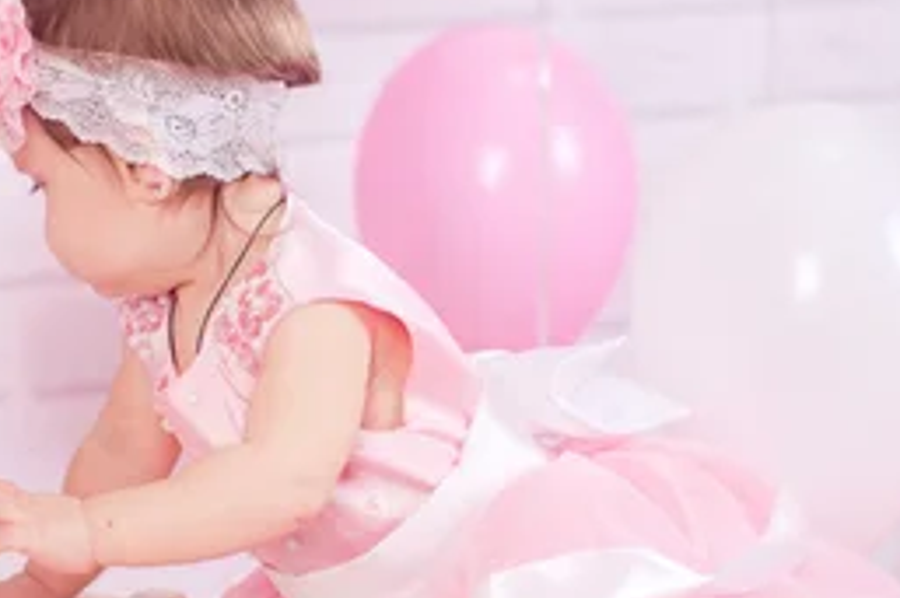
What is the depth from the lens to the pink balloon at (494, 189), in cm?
189.4
